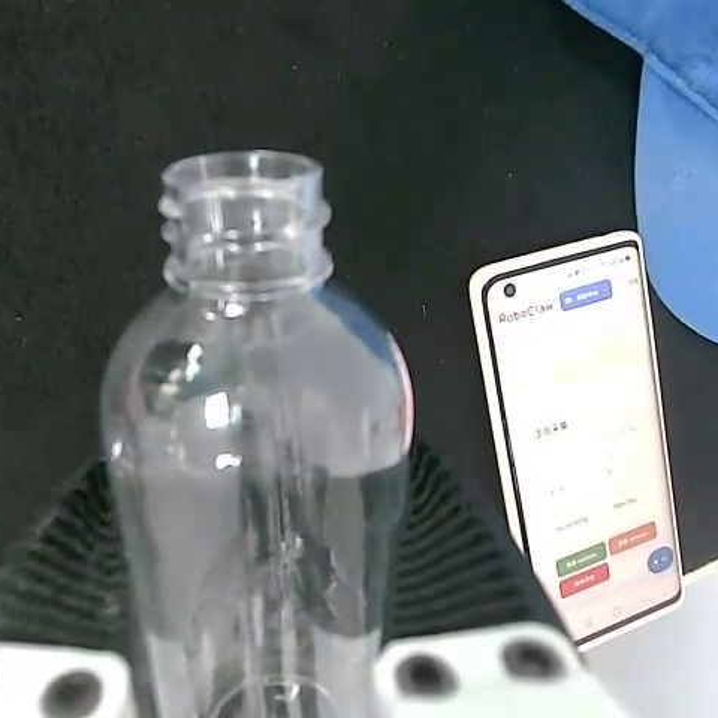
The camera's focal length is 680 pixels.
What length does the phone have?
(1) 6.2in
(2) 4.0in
(1) 6.2in
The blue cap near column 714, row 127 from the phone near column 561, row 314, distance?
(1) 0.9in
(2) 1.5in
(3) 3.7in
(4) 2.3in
(3) 3.7in
